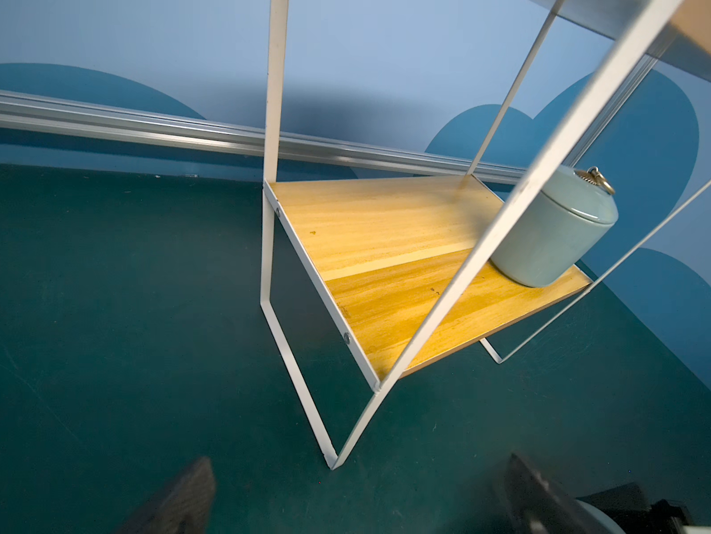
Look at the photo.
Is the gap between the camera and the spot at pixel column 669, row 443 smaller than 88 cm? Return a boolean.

True

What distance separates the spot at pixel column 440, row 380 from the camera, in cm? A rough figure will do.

37 cm

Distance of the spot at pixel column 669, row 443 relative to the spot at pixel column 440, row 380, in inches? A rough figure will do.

14 in

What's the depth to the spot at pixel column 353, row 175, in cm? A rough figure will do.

61 cm

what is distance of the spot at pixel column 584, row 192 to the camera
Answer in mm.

222 mm

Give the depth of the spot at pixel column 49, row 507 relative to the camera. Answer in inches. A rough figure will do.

8 in

